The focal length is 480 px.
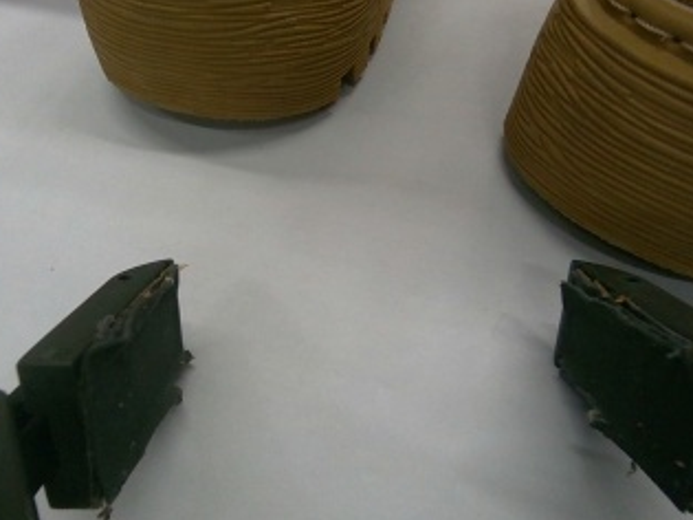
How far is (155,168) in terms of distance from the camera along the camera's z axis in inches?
5.20

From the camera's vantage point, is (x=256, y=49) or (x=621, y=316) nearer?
(x=621, y=316)

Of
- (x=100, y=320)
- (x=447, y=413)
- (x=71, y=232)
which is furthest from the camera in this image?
(x=71, y=232)

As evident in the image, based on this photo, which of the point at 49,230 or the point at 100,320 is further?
the point at 49,230

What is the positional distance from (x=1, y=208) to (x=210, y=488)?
93 millimetres

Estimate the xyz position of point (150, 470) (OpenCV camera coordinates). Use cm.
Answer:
(-3.8, 4.0, 9.0)

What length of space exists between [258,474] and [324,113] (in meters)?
0.103

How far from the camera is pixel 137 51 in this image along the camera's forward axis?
0.391 feet

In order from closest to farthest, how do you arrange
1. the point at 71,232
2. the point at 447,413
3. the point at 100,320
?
the point at 100,320, the point at 447,413, the point at 71,232

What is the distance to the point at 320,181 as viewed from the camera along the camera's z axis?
13.2 centimetres

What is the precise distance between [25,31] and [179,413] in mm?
156

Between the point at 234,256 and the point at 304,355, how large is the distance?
31 millimetres

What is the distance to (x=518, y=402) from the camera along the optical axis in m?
0.101

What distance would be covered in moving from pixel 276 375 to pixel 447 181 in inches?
2.79

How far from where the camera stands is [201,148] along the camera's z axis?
137 millimetres

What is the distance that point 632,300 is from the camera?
0.245ft

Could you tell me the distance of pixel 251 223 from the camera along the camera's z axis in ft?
0.404

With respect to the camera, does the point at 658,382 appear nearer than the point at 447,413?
Yes

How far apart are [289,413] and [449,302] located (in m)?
0.044

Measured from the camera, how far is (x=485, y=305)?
11.3cm

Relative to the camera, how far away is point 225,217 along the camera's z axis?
4.88 inches

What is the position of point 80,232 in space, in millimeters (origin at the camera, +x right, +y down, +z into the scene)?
(-68, -7, 119)

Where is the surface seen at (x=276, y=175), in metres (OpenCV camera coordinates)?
(-0.020, -0.024, 0.133)
